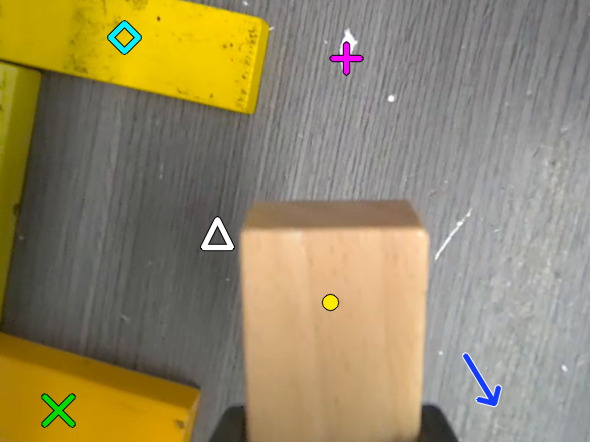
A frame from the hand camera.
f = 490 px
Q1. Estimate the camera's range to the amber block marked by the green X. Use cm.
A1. From the look of it, the amber block marked by the green X is 17.9 cm from the camera.

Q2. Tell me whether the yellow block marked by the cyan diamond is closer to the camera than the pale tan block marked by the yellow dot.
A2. No.

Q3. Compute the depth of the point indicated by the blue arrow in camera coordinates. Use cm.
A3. From where the picture was taken, the point indicated by the blue arrow is about 18.2 cm away.

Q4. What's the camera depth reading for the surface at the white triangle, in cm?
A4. The surface at the white triangle sits 18.0 cm from the camera.

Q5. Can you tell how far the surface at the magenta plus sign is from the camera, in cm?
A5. From the look of it, the surface at the magenta plus sign is 16.6 cm from the camera.

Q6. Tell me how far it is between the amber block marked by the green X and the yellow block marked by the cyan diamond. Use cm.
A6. The Euclidean distance from the amber block marked by the green X to the yellow block marked by the cyan diamond measures 12.0 cm.

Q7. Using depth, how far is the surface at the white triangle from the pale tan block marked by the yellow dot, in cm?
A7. The Euclidean distance from the surface at the white triangle to the pale tan block marked by the yellow dot measures 11.0 cm.

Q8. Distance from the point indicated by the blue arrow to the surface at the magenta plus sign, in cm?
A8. The surface at the magenta plus sign and the point indicated by the blue arrow are 12.9 cm apart.

